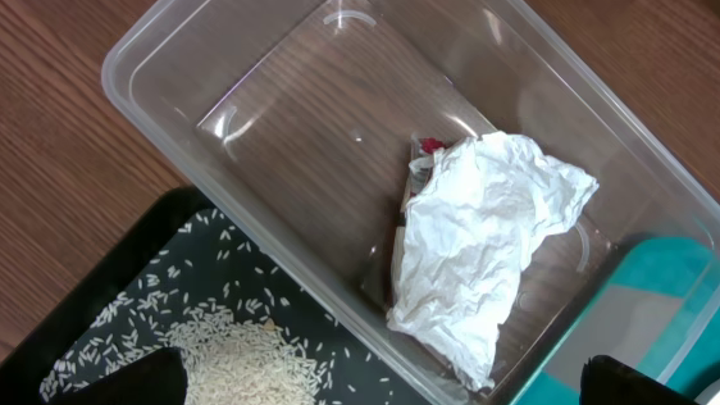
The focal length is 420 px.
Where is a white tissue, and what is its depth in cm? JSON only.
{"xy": [502, 198], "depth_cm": 27.5}
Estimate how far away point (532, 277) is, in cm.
31.9
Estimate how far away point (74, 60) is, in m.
0.282
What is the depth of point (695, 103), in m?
0.349
